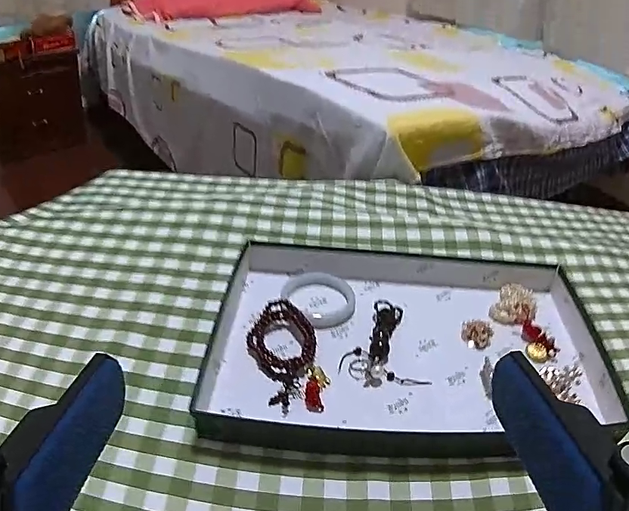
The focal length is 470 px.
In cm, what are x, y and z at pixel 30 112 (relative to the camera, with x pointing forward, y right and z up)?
(174.6, -128.1, 63.0)

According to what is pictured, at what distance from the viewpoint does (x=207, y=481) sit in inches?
10.85

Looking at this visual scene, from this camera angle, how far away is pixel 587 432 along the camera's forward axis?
0.256 feet

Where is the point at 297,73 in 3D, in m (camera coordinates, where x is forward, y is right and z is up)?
(0.882, -0.034, 0.362)

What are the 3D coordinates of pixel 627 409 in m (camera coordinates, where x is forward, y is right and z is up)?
(0.288, 0.242, -0.123)

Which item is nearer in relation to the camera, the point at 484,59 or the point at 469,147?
the point at 469,147

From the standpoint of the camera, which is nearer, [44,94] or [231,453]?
[231,453]

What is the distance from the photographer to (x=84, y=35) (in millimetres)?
1960

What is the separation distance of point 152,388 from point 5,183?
180.1 centimetres

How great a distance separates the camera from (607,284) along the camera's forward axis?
476 millimetres

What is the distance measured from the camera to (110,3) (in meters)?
1.955

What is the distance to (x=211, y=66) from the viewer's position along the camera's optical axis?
1.048 metres

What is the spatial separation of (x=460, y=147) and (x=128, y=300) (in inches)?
23.17

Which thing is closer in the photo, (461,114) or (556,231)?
(556,231)

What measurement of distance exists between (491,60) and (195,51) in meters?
0.924

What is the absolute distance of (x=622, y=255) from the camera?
0.524 meters

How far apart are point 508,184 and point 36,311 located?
87.9 cm

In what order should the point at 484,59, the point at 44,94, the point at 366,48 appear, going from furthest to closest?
the point at 44,94
the point at 484,59
the point at 366,48

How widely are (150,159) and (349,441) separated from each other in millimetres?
1765

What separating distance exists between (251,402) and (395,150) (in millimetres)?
461

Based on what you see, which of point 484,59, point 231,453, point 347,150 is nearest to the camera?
point 231,453

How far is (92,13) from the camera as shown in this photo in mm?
1921

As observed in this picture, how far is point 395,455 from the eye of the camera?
0.297 m
